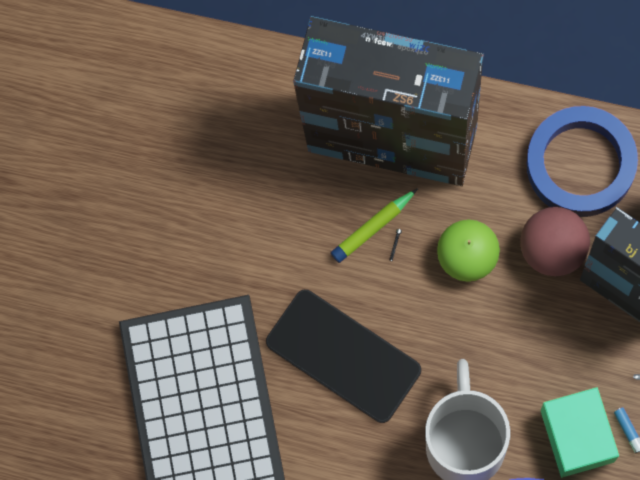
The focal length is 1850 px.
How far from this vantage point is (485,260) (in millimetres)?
1766

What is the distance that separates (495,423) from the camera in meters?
1.762

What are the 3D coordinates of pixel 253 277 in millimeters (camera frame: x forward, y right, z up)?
(1824, -65, -37)

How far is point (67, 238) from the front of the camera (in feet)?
6.051

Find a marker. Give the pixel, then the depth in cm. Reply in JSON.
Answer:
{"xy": [370, 227], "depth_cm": 181.5}

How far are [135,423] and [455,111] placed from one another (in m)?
0.449

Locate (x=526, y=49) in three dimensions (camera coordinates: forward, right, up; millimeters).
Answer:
(2600, 290, 267)

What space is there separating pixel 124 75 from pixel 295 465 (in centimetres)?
43.5

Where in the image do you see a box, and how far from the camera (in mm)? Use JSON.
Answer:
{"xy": [388, 100], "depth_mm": 1631}

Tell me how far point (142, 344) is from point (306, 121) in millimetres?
270

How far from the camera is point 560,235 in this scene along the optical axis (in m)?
1.748

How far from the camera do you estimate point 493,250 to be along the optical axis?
1.770 metres

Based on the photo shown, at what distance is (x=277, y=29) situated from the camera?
8.621 ft

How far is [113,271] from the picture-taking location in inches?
72.18

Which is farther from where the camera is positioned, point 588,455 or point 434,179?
point 434,179

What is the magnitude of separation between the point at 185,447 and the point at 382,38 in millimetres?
438

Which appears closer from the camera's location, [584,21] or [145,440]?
[145,440]

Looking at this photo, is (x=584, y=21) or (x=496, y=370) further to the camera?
(x=584, y=21)

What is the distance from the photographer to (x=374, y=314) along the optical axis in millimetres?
1808
